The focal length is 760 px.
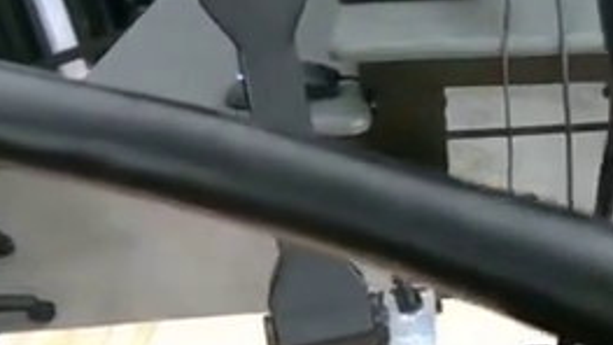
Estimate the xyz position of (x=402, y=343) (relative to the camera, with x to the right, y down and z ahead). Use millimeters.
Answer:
(84, 152, 661)

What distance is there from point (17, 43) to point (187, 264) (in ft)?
3.999

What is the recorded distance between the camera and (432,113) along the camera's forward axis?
833 mm

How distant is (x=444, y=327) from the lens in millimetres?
699

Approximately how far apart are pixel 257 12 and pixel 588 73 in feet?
1.348

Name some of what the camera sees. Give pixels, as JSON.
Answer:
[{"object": "thick black cable", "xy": [434, 203]}]

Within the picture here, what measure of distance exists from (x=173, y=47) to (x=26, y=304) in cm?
126.8

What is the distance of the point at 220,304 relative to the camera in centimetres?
208.6

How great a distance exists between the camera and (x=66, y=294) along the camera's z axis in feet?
7.308

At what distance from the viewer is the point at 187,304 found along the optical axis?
6.920 feet

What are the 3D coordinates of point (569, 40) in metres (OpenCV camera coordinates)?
(0.267, -0.137, 0.748)

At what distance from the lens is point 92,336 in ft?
2.608

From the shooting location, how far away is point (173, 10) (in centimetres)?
119.9

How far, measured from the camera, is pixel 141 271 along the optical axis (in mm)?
2271

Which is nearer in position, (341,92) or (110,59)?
(341,92)

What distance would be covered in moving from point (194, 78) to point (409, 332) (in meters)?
0.455

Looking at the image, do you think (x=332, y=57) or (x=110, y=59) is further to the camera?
(x=110, y=59)
